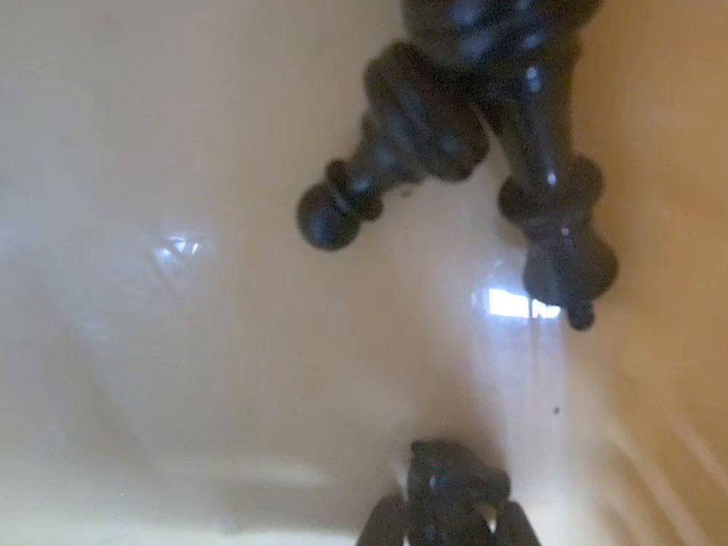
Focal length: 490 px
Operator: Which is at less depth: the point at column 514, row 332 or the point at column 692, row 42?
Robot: point at column 692, row 42
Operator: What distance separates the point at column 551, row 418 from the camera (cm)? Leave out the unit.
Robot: 8.7
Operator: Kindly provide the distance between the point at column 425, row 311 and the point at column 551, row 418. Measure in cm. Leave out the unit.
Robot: 3.3
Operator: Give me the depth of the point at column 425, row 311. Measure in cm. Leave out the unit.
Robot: 7.7
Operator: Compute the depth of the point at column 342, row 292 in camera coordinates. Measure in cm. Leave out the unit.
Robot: 7.6
